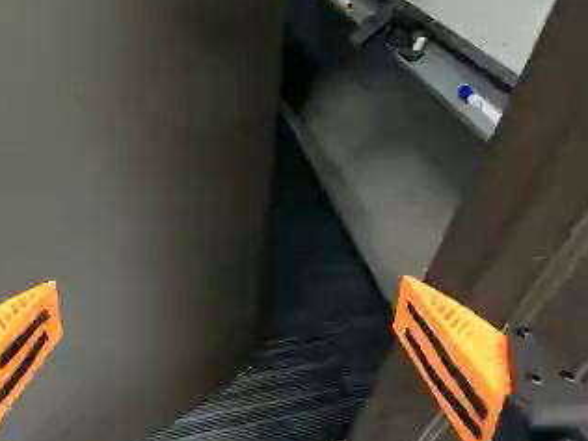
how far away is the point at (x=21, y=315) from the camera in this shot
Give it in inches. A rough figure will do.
I'd estimate 6 in.

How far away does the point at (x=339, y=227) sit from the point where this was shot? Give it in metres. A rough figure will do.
1.47 m from the camera.

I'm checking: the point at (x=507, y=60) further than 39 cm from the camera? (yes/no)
Yes.

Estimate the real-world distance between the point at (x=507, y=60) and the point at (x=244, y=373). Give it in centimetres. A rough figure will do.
approx 82 cm

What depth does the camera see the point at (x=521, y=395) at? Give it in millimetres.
It's roughly 128 mm from the lens.

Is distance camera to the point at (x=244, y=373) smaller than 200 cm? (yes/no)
Yes.

